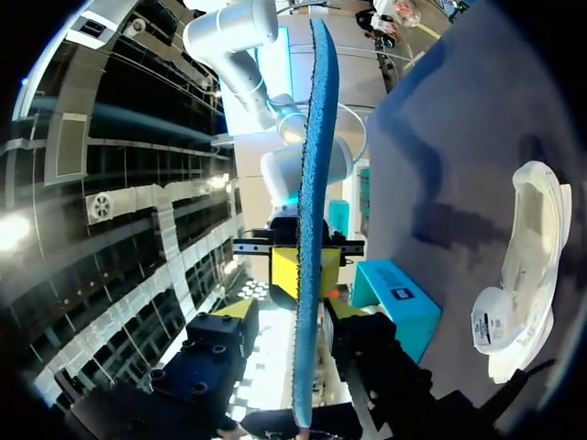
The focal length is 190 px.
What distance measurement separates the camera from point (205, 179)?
21.971ft

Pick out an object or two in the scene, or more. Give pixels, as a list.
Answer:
- shoe (523, 266)
- insole (312, 183)

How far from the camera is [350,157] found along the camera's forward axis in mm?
352

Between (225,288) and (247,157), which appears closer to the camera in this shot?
(247,157)

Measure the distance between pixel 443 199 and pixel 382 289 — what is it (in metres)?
0.282

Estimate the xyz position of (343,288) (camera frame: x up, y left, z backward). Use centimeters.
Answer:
(-135.4, -109.5, -387.6)

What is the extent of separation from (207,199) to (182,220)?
1.539 meters

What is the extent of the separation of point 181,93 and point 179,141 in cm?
164.6

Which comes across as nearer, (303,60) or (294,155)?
(294,155)

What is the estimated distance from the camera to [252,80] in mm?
425

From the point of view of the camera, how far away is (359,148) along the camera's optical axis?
72.16 inches

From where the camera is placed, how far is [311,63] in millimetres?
1711

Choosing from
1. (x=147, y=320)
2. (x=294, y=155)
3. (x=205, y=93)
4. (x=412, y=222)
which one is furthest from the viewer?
(x=205, y=93)

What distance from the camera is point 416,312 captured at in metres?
0.339

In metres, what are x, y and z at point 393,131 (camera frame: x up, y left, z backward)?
(0.339, -0.371, -0.578)

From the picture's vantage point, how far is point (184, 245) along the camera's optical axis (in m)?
5.744

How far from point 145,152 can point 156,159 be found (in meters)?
0.475

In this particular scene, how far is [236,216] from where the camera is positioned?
7.658 metres
